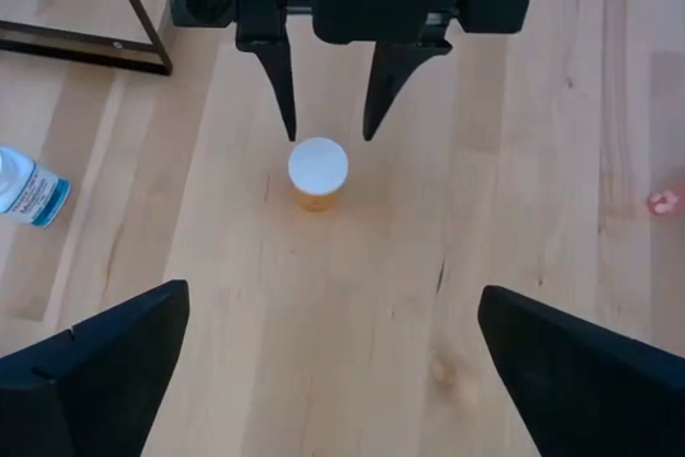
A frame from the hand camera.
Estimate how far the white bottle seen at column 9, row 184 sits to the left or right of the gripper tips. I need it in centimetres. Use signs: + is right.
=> -22.7
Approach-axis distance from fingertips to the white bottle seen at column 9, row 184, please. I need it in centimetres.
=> 20.1
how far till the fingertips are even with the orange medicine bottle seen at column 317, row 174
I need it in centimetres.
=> 20.9
